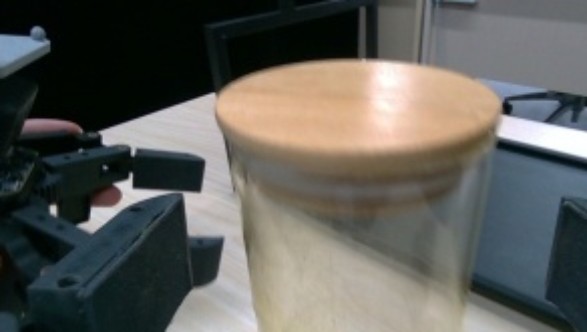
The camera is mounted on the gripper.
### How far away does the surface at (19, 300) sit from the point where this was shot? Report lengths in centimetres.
17.3 centimeters.

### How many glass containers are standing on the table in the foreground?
There is one glass container.

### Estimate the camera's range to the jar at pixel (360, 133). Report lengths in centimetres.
8.3 centimeters.

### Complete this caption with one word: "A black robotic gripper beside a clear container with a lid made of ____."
Wood

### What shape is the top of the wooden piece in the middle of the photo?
Round, like a disc

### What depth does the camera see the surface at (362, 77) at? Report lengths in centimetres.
11.5 centimeters.

